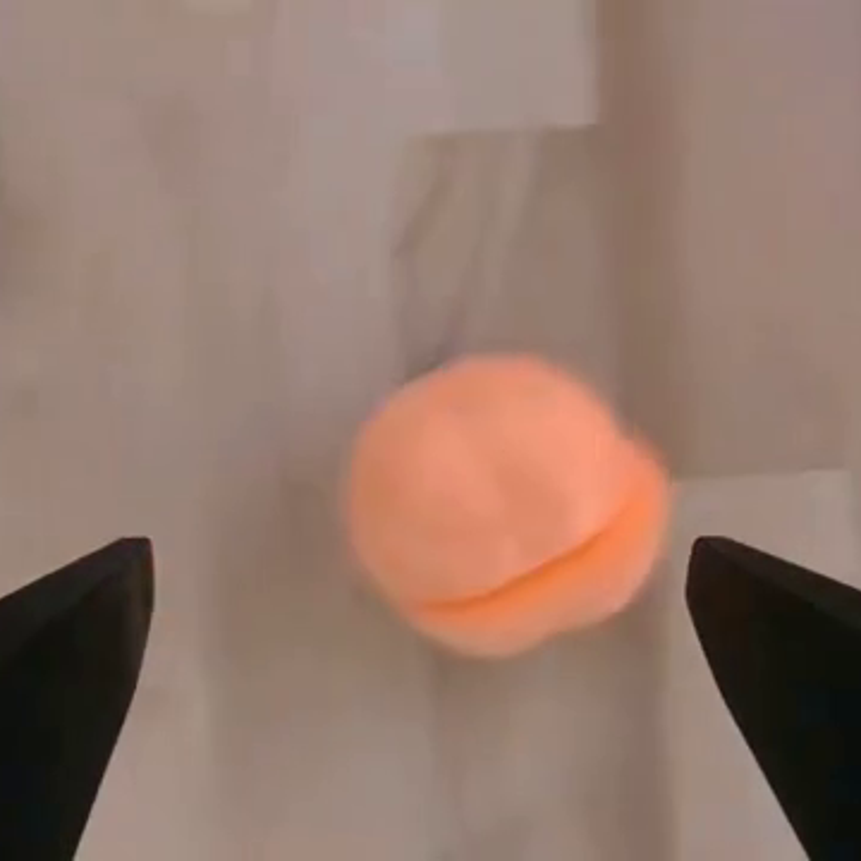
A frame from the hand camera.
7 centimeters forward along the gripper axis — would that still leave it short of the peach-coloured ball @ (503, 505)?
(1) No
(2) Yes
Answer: 1
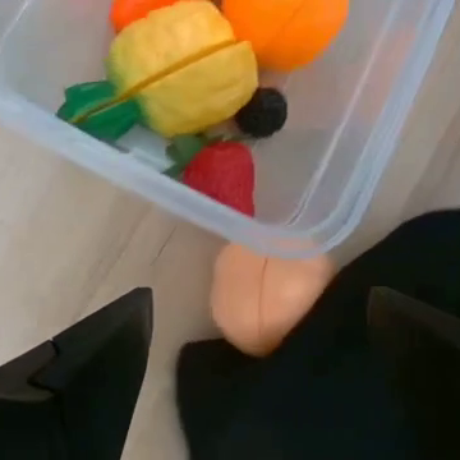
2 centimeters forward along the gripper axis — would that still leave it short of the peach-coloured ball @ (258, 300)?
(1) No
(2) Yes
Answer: 2
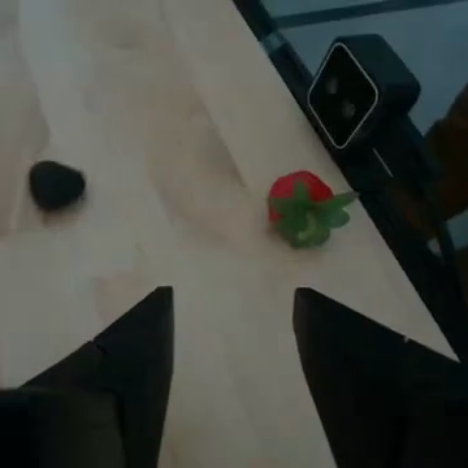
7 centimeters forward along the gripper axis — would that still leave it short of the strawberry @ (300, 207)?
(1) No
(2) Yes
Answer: 2
